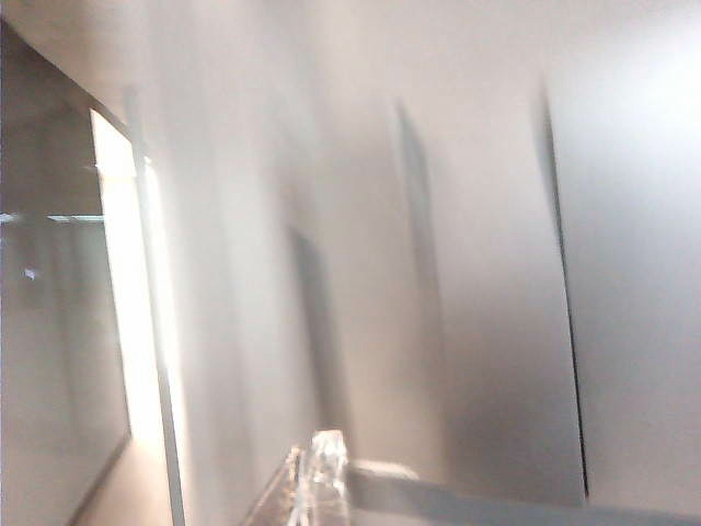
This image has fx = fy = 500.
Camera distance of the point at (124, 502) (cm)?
289.3

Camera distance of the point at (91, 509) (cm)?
284.5

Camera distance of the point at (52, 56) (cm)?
226.7

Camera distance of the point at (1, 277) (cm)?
214.5

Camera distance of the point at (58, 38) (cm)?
215.3

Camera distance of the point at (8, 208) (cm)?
217.0

